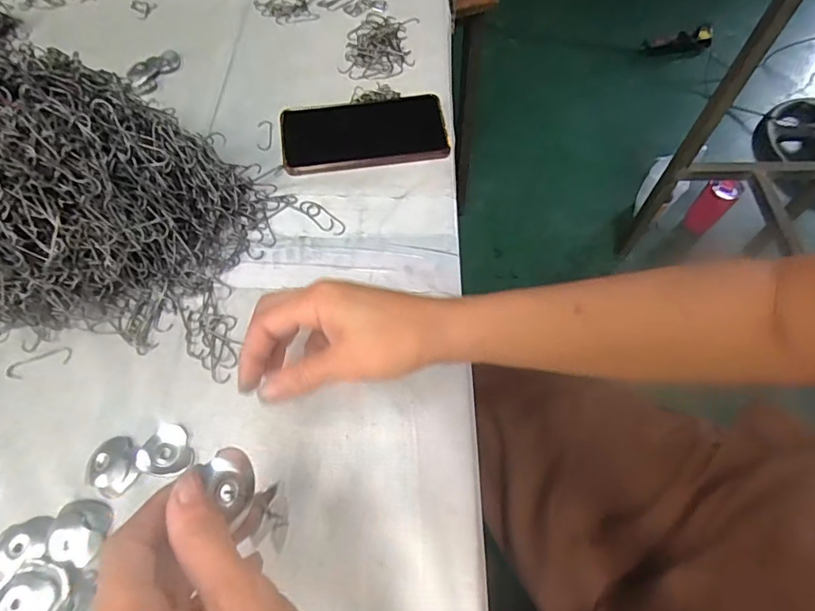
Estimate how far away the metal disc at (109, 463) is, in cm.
35.1
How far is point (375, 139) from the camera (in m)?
0.506
